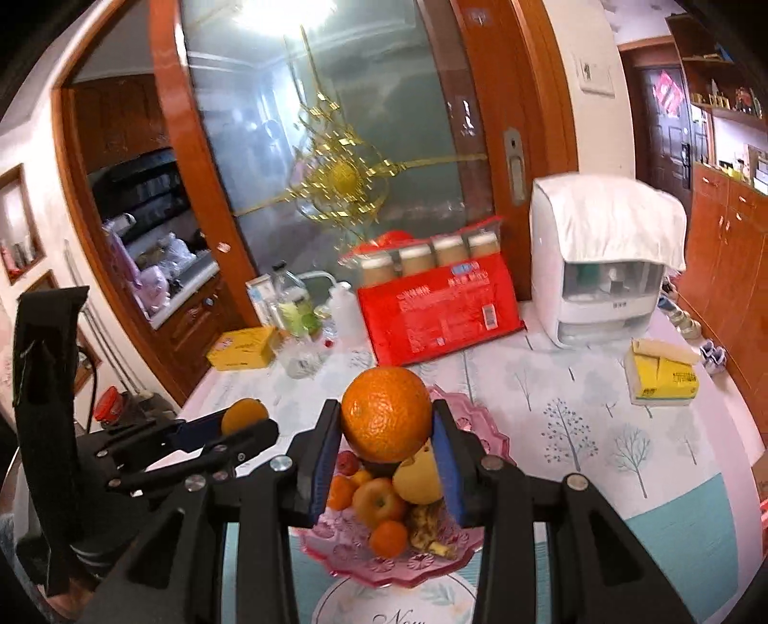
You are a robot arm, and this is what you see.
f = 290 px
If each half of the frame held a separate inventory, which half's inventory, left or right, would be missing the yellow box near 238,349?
Right.
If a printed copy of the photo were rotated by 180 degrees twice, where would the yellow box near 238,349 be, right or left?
Left.
